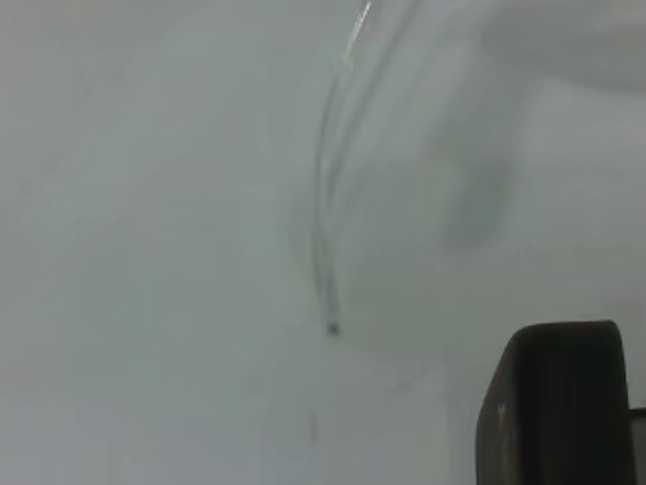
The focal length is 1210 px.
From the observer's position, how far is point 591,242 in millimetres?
311

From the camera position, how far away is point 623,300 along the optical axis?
11.85 inches

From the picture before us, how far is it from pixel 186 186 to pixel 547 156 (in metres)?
0.107

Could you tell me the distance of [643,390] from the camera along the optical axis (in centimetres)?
28.9

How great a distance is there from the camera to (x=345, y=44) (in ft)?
1.210

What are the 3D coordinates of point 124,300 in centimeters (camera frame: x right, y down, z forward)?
(-5.8, 1.7, 35.2)

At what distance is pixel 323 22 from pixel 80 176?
8.9 cm

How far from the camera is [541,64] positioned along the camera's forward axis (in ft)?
1.123

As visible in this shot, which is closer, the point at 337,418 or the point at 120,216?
the point at 337,418

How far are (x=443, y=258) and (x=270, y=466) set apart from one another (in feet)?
0.234

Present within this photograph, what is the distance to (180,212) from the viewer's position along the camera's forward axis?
360mm

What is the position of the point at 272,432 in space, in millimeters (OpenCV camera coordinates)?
(-13, 50, 317)

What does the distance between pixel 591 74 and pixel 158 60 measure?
0.450 ft

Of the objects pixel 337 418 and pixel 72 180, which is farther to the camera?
pixel 72 180

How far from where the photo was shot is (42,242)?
37.1 centimetres

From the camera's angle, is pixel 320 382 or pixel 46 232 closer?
pixel 320 382

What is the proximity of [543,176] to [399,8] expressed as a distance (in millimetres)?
77

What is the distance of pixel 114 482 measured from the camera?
12.81 inches

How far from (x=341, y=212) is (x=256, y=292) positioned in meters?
0.033

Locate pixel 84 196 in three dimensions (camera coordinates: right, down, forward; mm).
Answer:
(-74, -14, 375)

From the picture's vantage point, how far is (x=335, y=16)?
1.230ft
